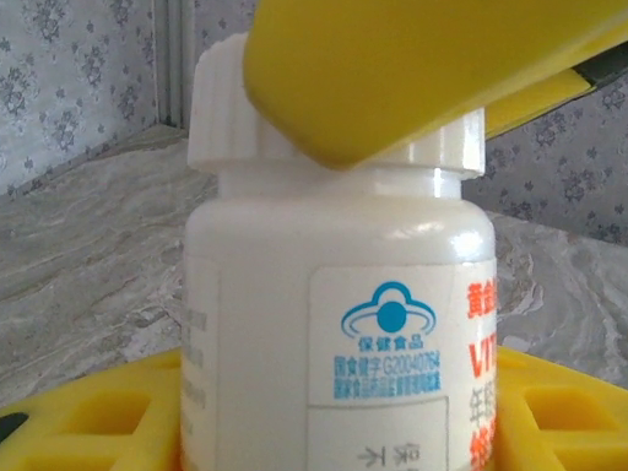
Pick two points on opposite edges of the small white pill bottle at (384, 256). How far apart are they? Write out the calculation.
Real size ≈ 4.2 cm
Endpoints: (184, 256), (494, 256)
Apparent size = 494 - 184 = 310 px
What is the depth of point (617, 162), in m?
0.60
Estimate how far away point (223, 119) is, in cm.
6.3
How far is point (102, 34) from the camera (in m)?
0.59
